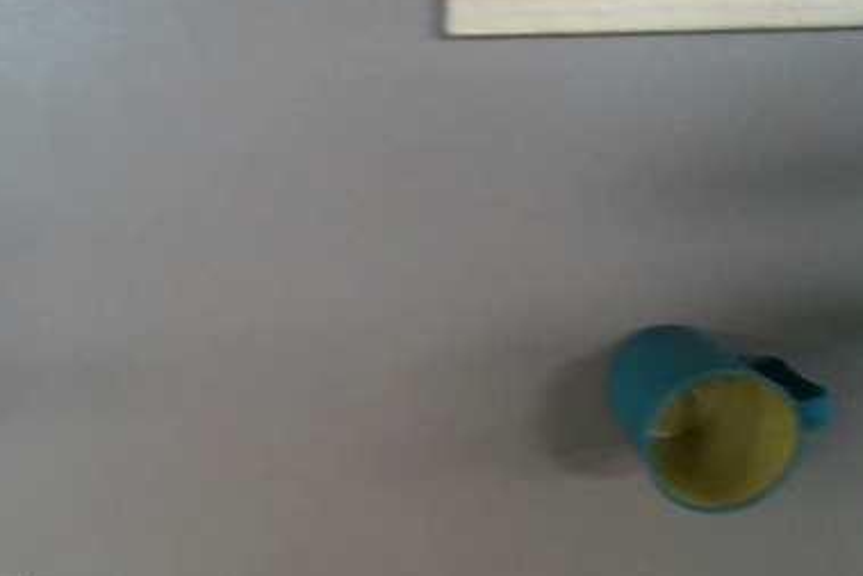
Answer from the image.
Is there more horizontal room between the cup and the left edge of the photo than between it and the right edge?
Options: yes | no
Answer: yes
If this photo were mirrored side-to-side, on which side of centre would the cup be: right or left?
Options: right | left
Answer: left
